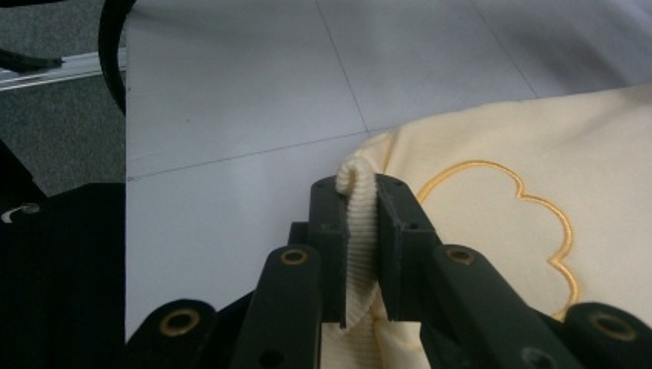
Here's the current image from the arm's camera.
What's the distance from my viewpoint to the point at x=408, y=312? A rough figure will do. Reply in plain English. -> That's 8 cm.
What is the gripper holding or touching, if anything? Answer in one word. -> Fabric
Camera-to-point at x=382, y=148 range? A rough figure will do. Reply in plain English. -> It's 13 cm away.
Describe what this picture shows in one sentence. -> A black robotic gripper pinches the ribbed edge of a cream-colored piece of fabric with a yellow-orange embroidered outline, lying on a light gray surface marked with thin dark lines.
